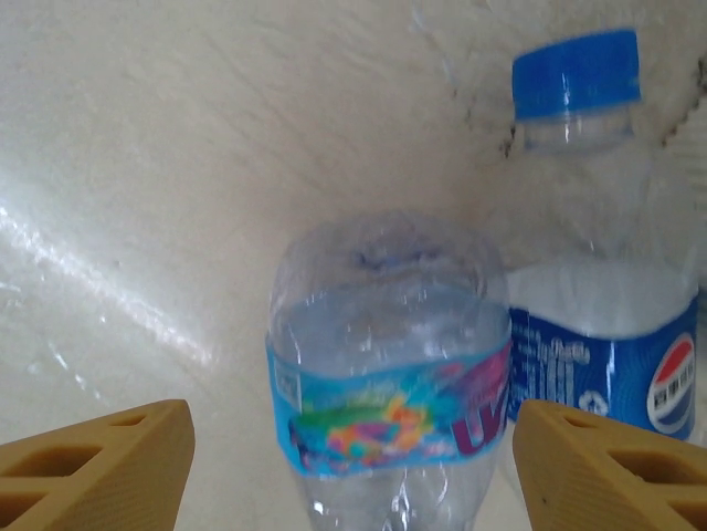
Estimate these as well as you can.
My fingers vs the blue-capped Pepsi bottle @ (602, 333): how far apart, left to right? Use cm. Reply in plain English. Measured sideways from the fingers, the position of the blue-capped Pepsi bottle @ (602, 333) is 6.2 cm right.
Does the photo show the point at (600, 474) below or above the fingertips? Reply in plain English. The point at (600, 474) appears below the fingertips in the photo.
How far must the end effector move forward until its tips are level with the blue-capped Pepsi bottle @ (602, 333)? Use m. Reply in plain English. The axial distance from the jaws to the blue-capped Pepsi bottle @ (602, 333) is 0.021 m.
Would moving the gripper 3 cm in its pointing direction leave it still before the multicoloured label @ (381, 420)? No
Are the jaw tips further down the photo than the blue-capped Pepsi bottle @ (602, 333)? Yes.
